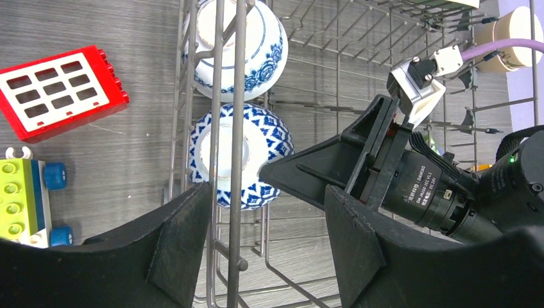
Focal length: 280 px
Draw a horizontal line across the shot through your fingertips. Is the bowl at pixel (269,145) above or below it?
above
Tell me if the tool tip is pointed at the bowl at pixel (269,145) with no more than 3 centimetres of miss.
no
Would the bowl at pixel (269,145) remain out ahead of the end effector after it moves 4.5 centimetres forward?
yes
